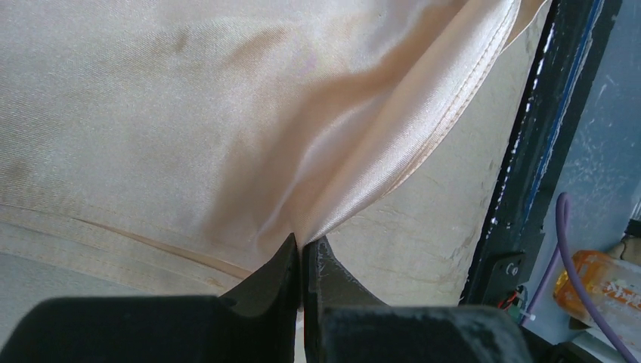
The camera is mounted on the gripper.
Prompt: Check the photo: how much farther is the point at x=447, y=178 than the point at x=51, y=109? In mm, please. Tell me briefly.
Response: The gap is 144 mm.

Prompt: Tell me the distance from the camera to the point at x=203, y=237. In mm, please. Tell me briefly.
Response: I'd say 156 mm.

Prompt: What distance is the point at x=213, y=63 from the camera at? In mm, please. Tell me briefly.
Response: About 136 mm.

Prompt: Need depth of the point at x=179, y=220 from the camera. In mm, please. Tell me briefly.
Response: About 147 mm from the camera.

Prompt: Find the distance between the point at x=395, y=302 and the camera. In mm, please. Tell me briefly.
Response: Maybe 266 mm.

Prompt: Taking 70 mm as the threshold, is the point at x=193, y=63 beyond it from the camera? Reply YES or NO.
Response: YES

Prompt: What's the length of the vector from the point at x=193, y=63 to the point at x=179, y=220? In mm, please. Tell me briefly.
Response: roughly 69 mm

